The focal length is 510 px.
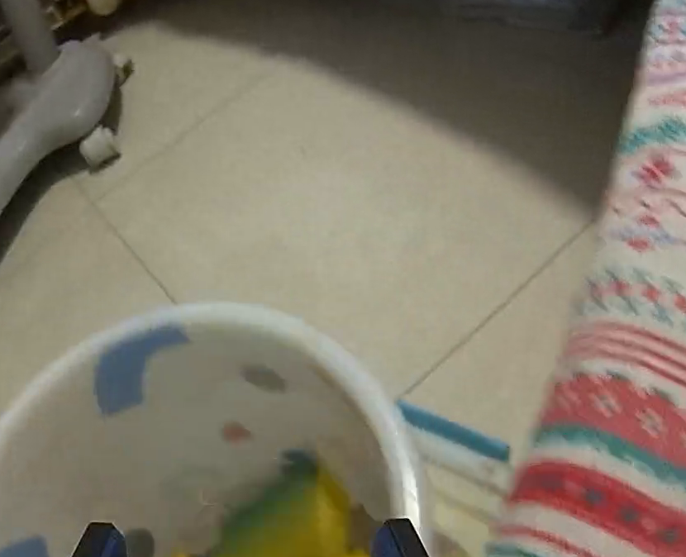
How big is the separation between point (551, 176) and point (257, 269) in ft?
1.218

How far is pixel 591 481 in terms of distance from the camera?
13.8cm

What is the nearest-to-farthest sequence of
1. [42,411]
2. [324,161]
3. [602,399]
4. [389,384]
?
[602,399], [42,411], [389,384], [324,161]

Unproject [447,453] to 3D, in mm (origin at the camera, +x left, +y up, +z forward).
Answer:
(-95, -150, 475)

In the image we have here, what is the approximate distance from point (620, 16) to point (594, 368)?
81.5cm

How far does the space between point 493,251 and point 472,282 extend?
0.153 ft

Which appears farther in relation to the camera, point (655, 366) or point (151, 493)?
point (151, 493)

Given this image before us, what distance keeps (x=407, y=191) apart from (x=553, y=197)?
0.579 ft

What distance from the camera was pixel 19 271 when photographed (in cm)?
80.0

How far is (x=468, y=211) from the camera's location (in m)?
0.637

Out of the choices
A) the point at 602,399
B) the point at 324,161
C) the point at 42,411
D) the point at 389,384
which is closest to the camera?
the point at 602,399

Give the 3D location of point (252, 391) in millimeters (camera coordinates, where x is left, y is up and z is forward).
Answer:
(43, -54, 263)

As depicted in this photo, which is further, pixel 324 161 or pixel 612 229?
pixel 324 161

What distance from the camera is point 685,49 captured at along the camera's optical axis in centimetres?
23.6

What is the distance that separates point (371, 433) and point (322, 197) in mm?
551

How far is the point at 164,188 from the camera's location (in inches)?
32.19

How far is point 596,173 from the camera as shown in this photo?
24.65 inches

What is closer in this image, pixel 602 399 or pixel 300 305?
pixel 602 399

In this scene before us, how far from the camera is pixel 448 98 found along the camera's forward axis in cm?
77.3

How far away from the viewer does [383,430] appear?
0.175 metres

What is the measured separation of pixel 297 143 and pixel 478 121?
0.256 m

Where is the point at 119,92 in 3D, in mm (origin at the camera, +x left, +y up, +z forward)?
(460, 415, 1100)

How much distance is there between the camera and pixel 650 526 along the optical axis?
0.124 meters
